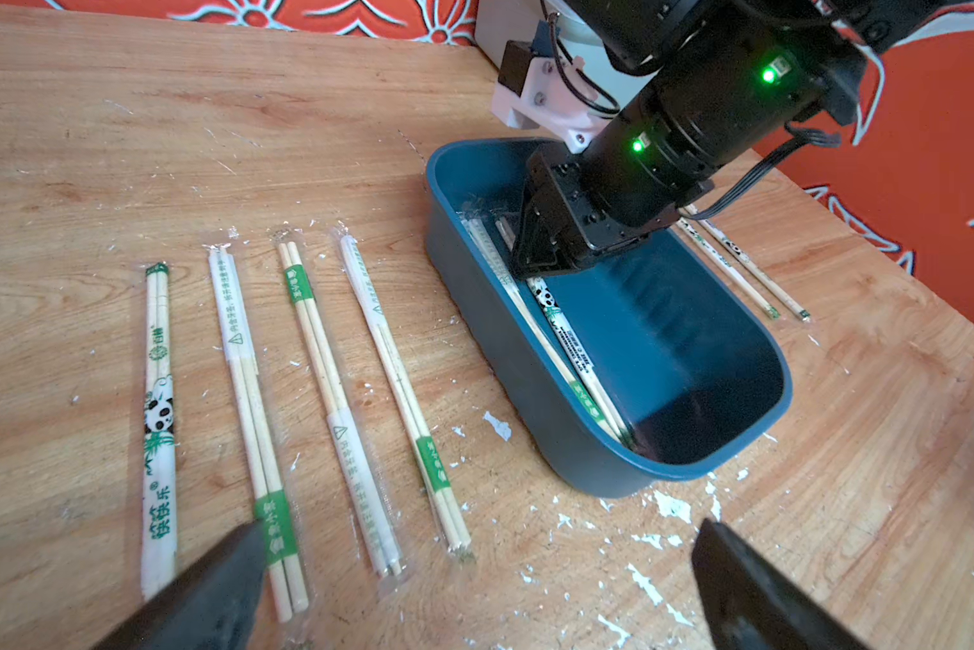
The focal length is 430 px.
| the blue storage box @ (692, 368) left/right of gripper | Right. |
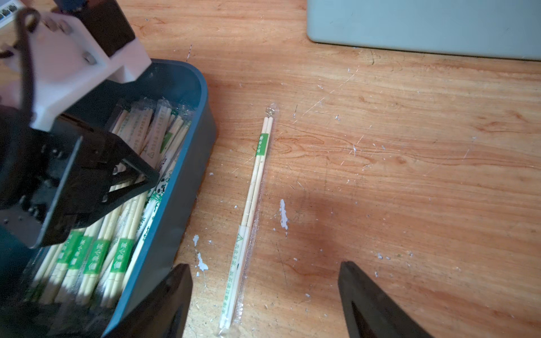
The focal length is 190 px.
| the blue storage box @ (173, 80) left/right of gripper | Left. |
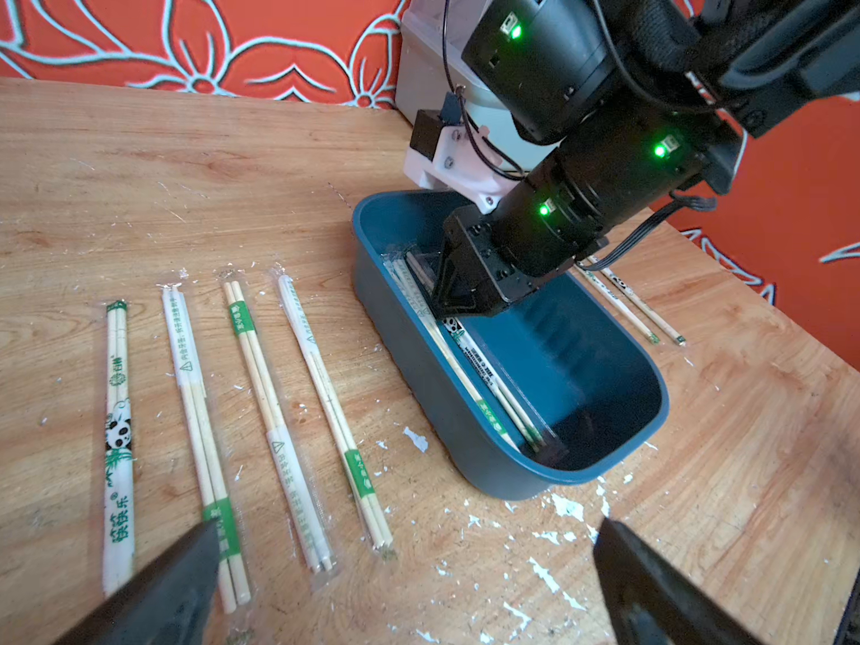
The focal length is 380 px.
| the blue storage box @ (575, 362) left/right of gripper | Right. |
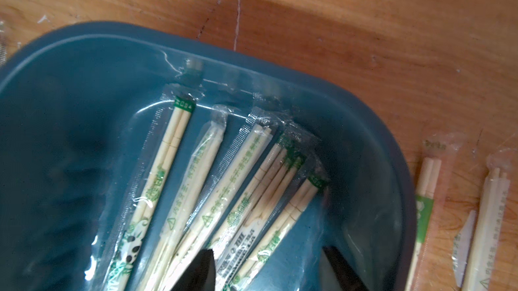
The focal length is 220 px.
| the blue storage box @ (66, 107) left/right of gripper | Left. |
